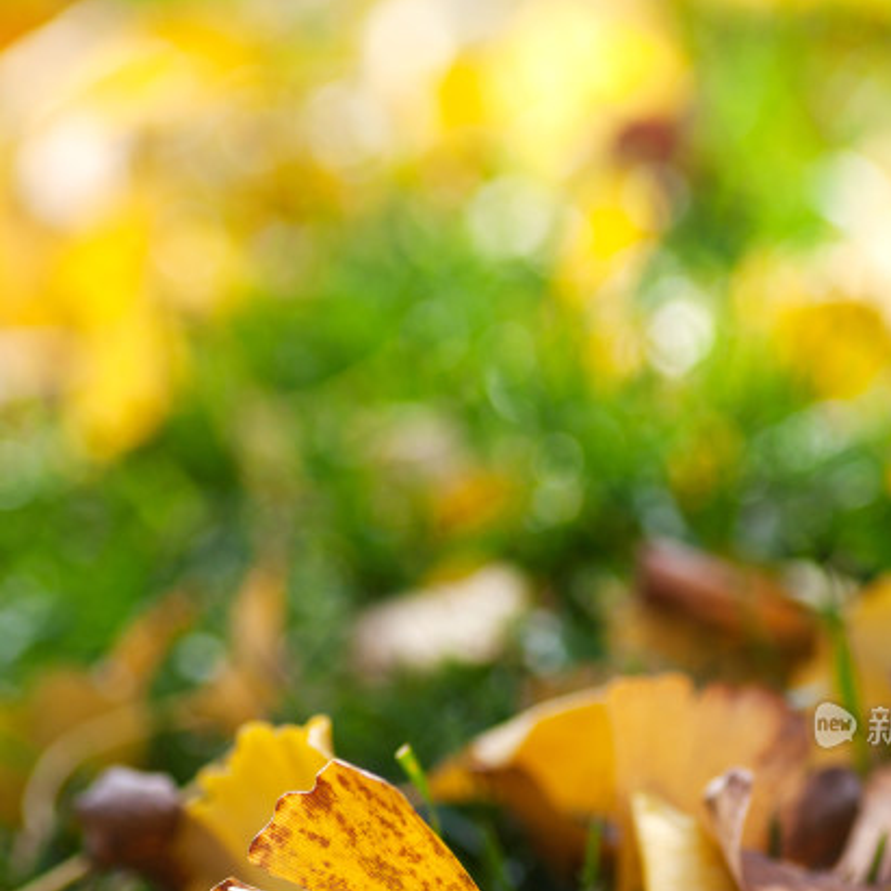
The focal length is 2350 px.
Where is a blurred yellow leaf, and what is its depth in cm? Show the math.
Pixel: (629, 759)
Edge pixels: (434, 785), (803, 733)
Span in pixels = √((803 - 434)² + (785 - 733)²) = 373 px
Real span ≈ 6.0 cm
Distance from the camera = focal length · real span / span in pixels = 2350 · 6.0 / 373 = 37.8 cm
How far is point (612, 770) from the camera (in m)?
0.383
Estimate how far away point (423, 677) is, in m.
0.486
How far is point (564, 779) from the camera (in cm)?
39.1
